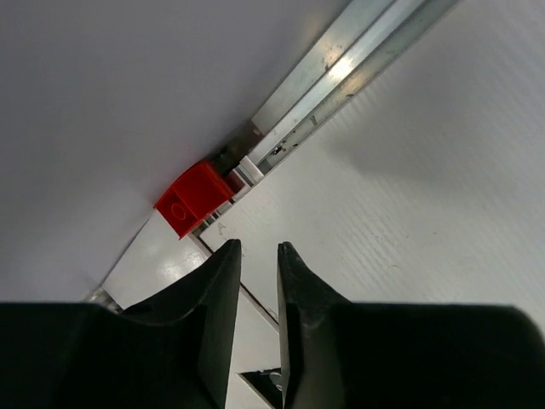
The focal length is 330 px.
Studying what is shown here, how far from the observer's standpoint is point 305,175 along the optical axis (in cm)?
19.3

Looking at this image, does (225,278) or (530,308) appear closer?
(225,278)

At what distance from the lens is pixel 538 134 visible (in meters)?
0.127

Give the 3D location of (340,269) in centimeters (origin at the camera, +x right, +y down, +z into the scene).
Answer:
(4.6, 3.9, 21.7)

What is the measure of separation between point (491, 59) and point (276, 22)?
3.30 inches

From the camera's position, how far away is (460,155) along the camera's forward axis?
14.5 cm

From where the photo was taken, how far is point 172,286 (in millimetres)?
93

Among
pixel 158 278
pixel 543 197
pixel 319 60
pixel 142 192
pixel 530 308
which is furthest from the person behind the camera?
pixel 158 278

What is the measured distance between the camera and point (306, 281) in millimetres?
96

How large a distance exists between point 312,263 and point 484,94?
139mm

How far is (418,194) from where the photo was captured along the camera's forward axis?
0.165 m

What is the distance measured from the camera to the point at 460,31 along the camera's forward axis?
12.4 centimetres

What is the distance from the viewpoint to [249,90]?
0.185 metres

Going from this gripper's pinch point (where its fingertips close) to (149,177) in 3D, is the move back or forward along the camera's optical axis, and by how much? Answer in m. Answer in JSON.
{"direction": "forward", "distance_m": 0.049}

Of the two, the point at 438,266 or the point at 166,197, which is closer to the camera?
the point at 438,266

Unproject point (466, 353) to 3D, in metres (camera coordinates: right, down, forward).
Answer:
(0.019, 0.013, 0.031)

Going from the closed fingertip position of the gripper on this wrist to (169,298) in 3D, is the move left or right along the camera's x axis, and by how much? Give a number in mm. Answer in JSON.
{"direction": "left", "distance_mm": 19}

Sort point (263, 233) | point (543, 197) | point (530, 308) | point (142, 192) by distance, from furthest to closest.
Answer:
1. point (263, 233)
2. point (142, 192)
3. point (530, 308)
4. point (543, 197)

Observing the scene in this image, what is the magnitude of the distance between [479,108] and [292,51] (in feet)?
0.313

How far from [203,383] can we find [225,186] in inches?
6.46

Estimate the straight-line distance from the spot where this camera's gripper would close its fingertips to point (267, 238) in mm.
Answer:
88

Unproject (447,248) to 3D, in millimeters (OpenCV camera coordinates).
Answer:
(92, 20, 171)

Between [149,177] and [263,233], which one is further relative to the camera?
[263,233]

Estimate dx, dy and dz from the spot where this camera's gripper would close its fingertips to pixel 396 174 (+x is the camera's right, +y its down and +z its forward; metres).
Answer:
(0.069, -0.035, 0.016)

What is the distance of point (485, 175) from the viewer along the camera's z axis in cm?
14.4

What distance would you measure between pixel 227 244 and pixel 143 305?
0.062 metres
